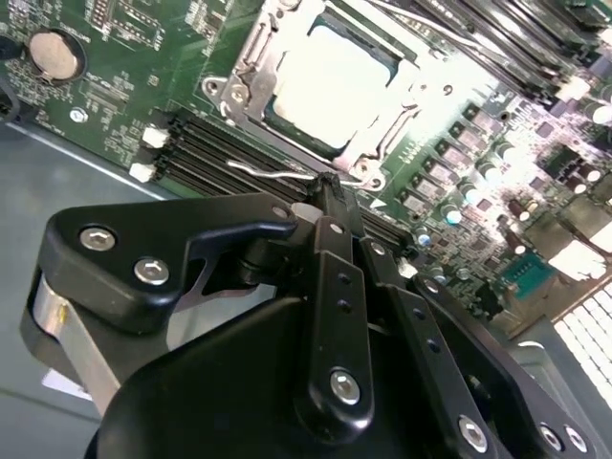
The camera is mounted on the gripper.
[request] How far away does point x=143, y=319 sit from the point where this was shot?
[reply] 7.1 centimeters
[request] Work out how far the cpu near x=331, y=82 is from the camera's viewpoint.
[reply] 16.9 centimeters
[request] What's the depth to point x=199, y=84?
[reply] 17.8 centimeters
[request] Quick one: depth of point x=561, y=115?
[reply] 18.1 centimeters
[request] What's the z-distance of point x=509, y=51 from the camera?
[reply] 16.5 centimeters
[request] Check the photo: how much farther is point x=555, y=120 than point x=204, y=220?
[reply] 8.6 centimeters
[request] Tell me how far into the scene point x=436, y=199 sits, measured from the camera.
[reply] 20.7 centimeters
